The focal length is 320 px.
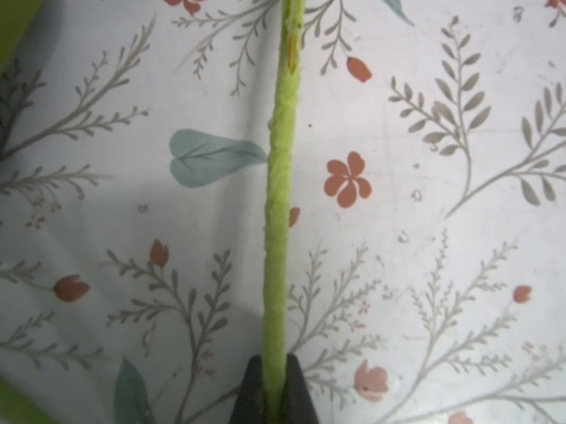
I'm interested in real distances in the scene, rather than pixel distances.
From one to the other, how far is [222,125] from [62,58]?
0.056 metres

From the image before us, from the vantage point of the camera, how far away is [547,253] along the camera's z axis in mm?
114

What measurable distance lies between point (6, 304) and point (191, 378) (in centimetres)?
5.9

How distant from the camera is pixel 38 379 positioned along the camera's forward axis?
0.095 m

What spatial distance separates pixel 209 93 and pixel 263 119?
20 millimetres

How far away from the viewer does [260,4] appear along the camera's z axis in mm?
107

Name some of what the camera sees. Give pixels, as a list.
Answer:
- fuzzy pale-green flower stem (278, 202)

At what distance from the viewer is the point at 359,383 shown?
105 mm

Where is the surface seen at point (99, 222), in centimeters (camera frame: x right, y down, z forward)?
(-5.8, 0.3, 9.8)

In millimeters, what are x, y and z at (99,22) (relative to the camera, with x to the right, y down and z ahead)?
(-61, -59, 100)

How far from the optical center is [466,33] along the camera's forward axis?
0.115 meters

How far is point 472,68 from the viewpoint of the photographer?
114 mm

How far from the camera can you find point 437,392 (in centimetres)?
10.8

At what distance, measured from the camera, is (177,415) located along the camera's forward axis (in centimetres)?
9.9

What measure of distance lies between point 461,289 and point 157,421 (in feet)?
0.341

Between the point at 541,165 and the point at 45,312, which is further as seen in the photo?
the point at 541,165
